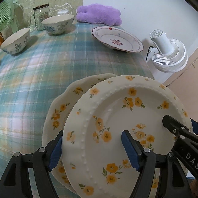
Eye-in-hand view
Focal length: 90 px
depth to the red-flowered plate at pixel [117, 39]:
28.7 centimetres
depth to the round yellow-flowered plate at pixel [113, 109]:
12.7 centimetres
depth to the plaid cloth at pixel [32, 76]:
17.8 centimetres
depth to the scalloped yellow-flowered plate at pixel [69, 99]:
13.8 centimetres
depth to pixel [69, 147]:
8.4 centimetres
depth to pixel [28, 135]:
12.5 centimetres
